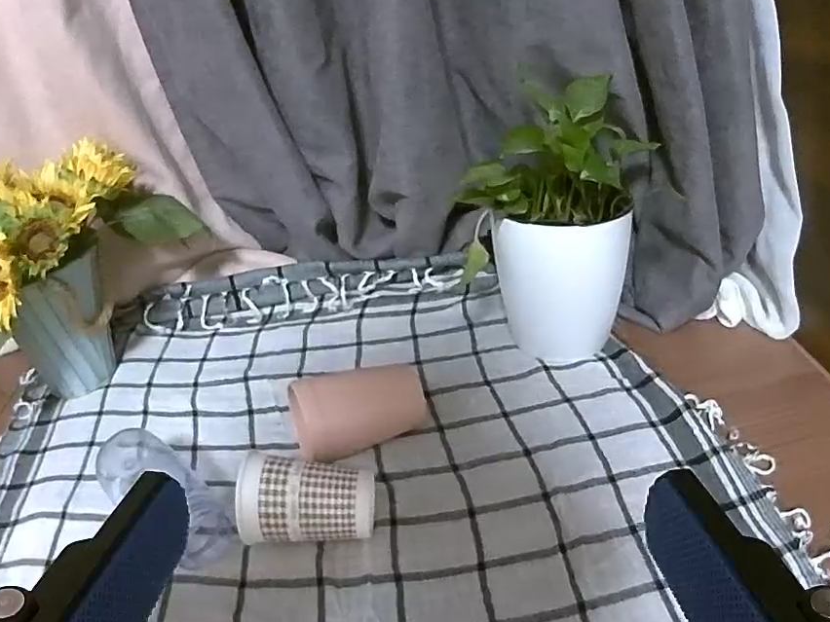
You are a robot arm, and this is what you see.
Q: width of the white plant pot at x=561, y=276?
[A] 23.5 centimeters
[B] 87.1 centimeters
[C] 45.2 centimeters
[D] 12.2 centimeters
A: D
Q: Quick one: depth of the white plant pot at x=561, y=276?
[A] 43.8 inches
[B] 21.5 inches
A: B
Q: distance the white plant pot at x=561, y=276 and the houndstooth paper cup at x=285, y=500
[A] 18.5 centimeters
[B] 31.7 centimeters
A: B
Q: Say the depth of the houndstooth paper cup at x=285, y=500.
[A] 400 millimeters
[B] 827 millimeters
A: A
